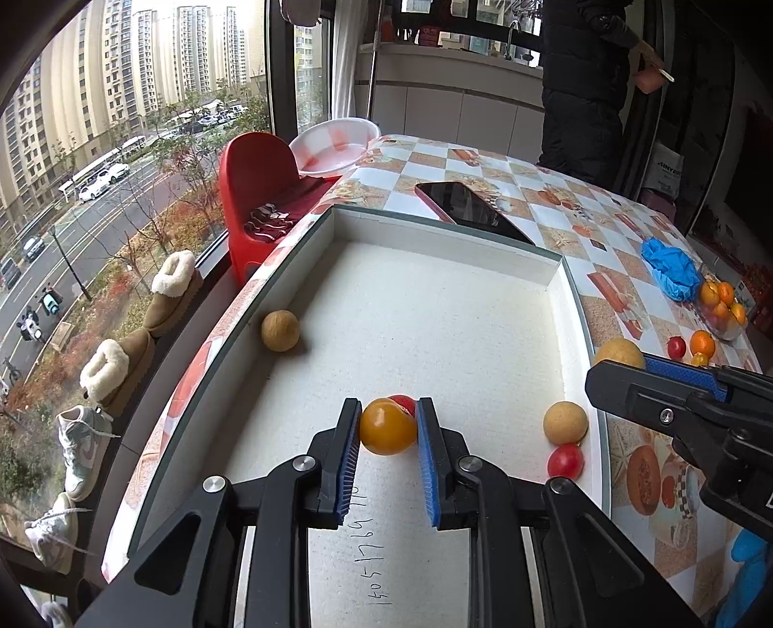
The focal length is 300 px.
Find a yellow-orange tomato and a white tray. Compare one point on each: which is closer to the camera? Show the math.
Yellow-orange tomato: at (387, 428), depth ≈ 10.6 cm
White tray: at (435, 309), depth ≈ 21.2 cm
Compare the depths: 10.6 < 21.2
Closer to the camera: yellow-orange tomato
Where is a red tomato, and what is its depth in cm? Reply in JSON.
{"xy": [565, 462], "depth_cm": 12.5}
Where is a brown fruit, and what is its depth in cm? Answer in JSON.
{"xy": [565, 423], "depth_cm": 13.6}
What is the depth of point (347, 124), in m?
1.039
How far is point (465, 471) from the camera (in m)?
0.075
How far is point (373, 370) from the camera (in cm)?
17.5
